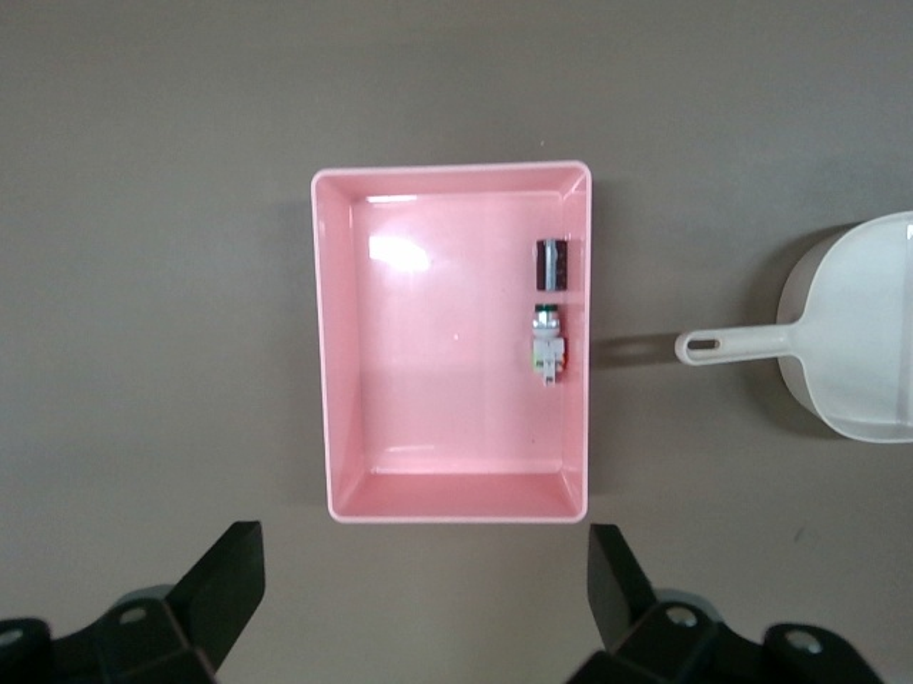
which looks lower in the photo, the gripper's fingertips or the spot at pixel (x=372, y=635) The spot at pixel (x=372, y=635) is lower in the photo.
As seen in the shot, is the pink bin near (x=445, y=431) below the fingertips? No.
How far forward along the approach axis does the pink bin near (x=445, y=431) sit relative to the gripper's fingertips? Estimated 438 mm.
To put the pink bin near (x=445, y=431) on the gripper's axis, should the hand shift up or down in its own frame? The gripper should go down.
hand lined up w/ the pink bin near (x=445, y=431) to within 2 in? no
